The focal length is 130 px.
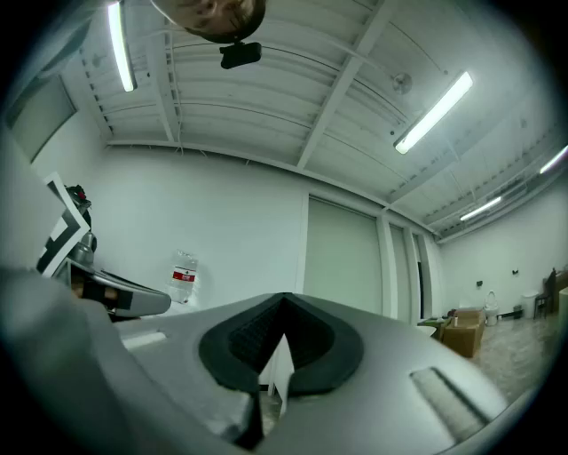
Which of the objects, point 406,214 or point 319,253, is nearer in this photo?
point 319,253

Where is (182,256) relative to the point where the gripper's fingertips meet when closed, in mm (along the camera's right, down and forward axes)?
(-826, 185, 844)

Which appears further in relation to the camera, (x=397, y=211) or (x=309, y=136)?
(x=397, y=211)

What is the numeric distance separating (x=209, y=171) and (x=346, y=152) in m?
1.813

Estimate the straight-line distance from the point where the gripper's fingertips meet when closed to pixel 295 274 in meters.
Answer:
1.351

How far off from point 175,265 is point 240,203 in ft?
3.034

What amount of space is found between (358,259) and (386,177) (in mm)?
1378

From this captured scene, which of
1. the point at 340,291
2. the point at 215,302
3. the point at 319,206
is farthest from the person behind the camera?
the point at 319,206

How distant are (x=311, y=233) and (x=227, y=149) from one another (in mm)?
1564

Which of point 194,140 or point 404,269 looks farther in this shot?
point 404,269

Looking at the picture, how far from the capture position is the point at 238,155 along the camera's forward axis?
1.603 metres

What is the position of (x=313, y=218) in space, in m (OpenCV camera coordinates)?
(0.436, -0.135, 1.879)

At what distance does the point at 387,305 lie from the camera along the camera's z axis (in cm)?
160.6

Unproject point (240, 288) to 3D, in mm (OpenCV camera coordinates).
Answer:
(-410, 579, 1188)

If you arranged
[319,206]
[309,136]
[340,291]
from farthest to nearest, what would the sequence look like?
[319,206] > [340,291] > [309,136]

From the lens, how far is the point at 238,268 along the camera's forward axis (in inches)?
49.17

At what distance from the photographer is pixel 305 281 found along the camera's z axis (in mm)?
1520

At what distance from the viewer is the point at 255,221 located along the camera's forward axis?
1.471m

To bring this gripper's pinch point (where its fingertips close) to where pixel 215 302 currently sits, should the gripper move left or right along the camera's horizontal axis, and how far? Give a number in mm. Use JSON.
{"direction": "left", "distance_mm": 623}

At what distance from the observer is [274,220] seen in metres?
1.540

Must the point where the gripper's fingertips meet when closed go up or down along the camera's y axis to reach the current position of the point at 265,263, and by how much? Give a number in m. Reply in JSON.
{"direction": "down", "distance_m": 0.312}

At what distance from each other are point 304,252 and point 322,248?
37.8cm

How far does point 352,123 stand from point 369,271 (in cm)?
205.7

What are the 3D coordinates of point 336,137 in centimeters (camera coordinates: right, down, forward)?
(65.6, -110.3, 139.7)

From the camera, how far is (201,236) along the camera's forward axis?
1254 millimetres

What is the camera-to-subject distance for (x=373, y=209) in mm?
2113

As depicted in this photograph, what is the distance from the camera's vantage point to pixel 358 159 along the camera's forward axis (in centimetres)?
160.6
